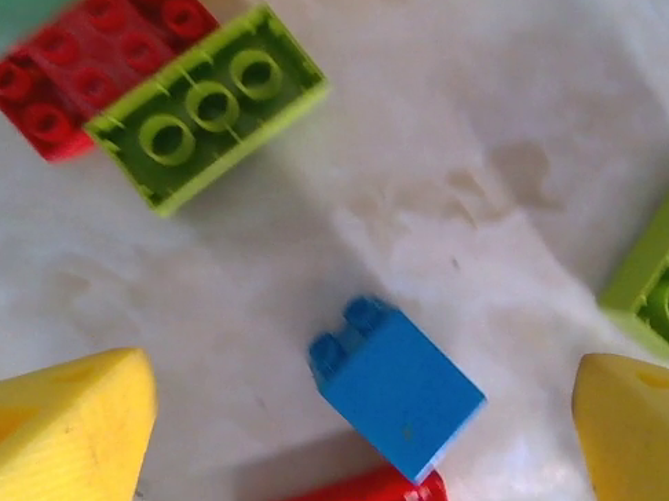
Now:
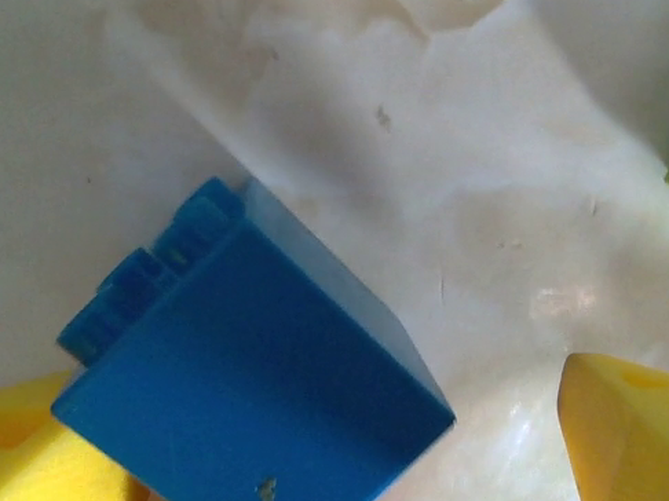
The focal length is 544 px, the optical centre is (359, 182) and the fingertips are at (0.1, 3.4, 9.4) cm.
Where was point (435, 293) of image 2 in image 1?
[477, 360]
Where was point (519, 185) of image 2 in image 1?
[521, 302]
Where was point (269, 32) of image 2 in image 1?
[406, 219]
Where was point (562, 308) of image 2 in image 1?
[544, 376]
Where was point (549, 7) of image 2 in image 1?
[535, 215]
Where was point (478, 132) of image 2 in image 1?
[501, 274]
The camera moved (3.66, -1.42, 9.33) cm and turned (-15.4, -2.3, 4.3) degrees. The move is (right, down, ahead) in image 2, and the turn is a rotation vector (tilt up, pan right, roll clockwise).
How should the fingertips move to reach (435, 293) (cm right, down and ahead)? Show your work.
Same point in image 1: (477, 360)
Lens distortion: small
With the camera's turn undone = (477, 360) rotated by (15.4, 2.3, -4.3) degrees = (501, 199)
Parallax in y = 199 − 293 = -94 px
Pixels from centre = 199 − 182 = 17 px
Depth = (focal length × move down − pixels from centre × move ahead) / parallax = (544 × (-1.42) − 17 × 9.33) / (-94) = (-772.48 − 158.61) / (-94) = -931.09 / (-94) = 9.9 cm
Right of the camera = (x − centre x) × depth / focal length = (435 − 359) × 9.9 / 544 = 1.4 cm
Down from the camera = (y − centre y) × depth / focal length = (293 − 182) × 9.9 / 544 = 2.0 cm
From the fingertips = (right, down, depth) − fingertips = (1.4, 2.0, 9.9) − (0.1, 3.4, 9.4) = (1.3, -1.4, 0.5) cm
If I closed now, would that point be between the fingertips? maybe
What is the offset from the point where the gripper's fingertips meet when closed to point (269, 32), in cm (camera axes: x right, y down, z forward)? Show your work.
Same point in image 1: (406, 219)
Lens distortion: small
With the camera's turn undone = (406, 219) rotated by (15.4, 2.3, -4.3) degrees = (426, 67)
Parallax in x = 426 − 269 = 157 px
Pixels from centre = 426 − 359 = 67 px
Depth = (focal length × move right − pixels from centre × move ahead) / parallax = (544 × 3.66 − 67 × 9.33) / 157 = (1991.04 − 625.11) / 157 = 1365.93 / 157 = 8.7 cm
Right of the camera = (x − centre x) × depth / focal length = (269 − 359) × 8.7 / 544 = -1.4 cm
Down from the camera = (y − centre y) × depth / focal length = (32 − 182) × 8.7 / 544 = -2.4 cm
From the fingertips = (right, down, depth) − fingertips = (-1.4, -2.4, 8.7) − (0.1, 3.4, 9.4) = (-1.5, -5.8, -0.7) cm
If I closed now, would that point be between the fingertips? no
